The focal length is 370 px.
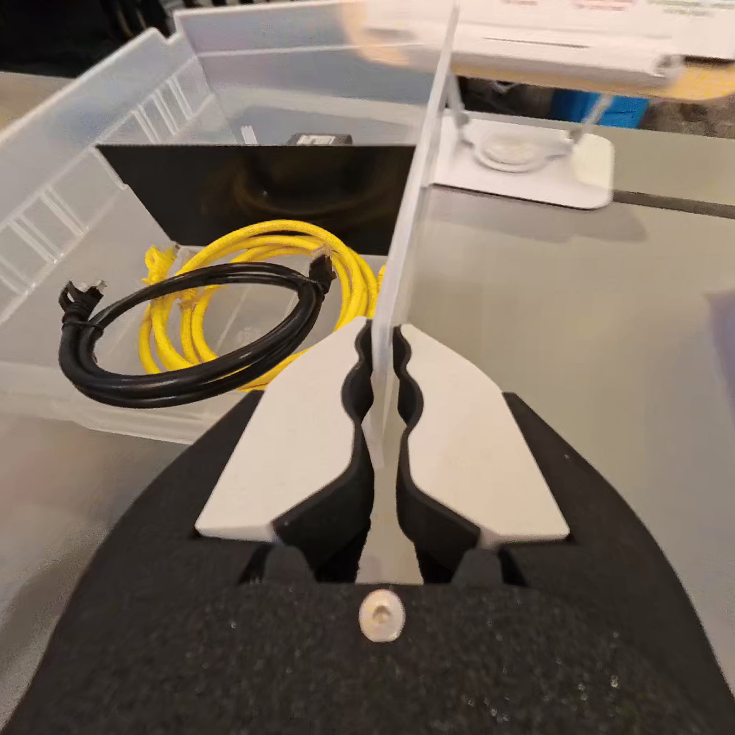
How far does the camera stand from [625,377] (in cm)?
26.0

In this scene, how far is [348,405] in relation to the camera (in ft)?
0.301

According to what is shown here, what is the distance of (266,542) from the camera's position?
0.208ft

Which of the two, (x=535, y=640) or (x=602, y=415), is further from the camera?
(x=602, y=415)

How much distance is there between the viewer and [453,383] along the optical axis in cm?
9.6

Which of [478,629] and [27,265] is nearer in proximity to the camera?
[478,629]

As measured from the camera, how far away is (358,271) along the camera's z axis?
0.685 ft

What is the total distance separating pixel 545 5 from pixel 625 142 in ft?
0.833

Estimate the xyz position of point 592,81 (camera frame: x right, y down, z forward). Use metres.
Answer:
(0.174, -0.222, 0.274)

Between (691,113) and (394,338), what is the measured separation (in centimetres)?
275.8

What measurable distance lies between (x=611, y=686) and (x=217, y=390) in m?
0.141

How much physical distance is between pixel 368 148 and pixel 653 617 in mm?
207

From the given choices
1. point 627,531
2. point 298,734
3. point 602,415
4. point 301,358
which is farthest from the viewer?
point 602,415

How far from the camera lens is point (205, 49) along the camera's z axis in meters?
0.287

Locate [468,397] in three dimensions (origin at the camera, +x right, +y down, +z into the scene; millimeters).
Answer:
(25, 7, 92)

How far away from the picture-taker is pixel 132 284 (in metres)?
0.261

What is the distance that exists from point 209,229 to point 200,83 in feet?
0.436

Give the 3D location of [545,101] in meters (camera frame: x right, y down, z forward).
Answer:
(1.017, -1.519, 2.031)

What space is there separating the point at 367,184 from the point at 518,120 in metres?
0.412

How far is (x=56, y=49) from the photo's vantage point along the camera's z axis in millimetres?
937

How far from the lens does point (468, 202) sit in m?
0.391

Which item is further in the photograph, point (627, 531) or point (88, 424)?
point (88, 424)

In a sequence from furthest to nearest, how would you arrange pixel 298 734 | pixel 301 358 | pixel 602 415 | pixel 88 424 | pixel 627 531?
pixel 602 415 > pixel 88 424 > pixel 301 358 > pixel 627 531 > pixel 298 734
